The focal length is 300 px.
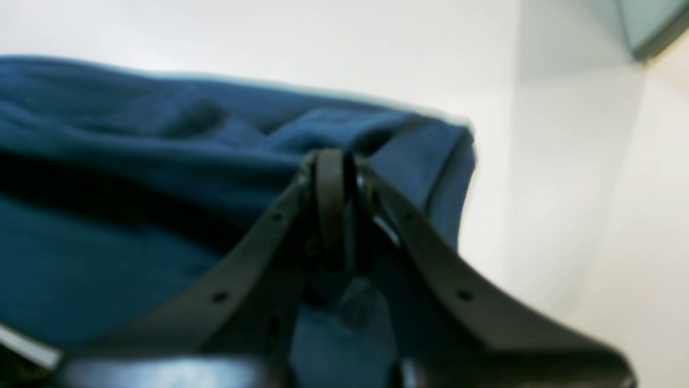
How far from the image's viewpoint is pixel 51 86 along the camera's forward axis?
180 millimetres

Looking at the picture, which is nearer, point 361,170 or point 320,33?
point 361,170

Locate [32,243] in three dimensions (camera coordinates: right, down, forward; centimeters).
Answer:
(-18.1, 2.9, 16.7)

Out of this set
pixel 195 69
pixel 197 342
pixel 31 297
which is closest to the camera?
pixel 197 342

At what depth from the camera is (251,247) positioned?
7.2 cm

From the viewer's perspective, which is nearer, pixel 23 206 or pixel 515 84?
pixel 23 206

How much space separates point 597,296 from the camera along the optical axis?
0.735 ft

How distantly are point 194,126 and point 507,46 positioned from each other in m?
0.290

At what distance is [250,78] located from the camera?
0.773 ft

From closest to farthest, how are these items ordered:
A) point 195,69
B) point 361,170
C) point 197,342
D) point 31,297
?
point 197,342 < point 361,170 < point 31,297 < point 195,69

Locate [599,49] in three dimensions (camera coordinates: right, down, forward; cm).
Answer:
(26.6, -15.2, 30.5)

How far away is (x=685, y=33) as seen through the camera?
10.57 inches

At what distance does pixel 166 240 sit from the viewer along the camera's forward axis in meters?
0.174

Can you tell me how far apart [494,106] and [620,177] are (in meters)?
0.129

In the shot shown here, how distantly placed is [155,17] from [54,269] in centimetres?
20.0

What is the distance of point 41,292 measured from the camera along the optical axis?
16.7 centimetres

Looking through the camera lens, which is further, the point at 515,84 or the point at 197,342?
the point at 515,84

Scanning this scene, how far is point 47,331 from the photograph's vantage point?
162 mm

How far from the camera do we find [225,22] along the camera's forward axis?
246mm

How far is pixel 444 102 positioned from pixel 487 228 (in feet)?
0.369

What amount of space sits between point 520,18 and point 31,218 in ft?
1.416

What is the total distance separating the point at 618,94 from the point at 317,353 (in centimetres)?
36.5

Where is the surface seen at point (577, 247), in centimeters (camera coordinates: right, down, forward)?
(18.5, 4.2, 23.3)
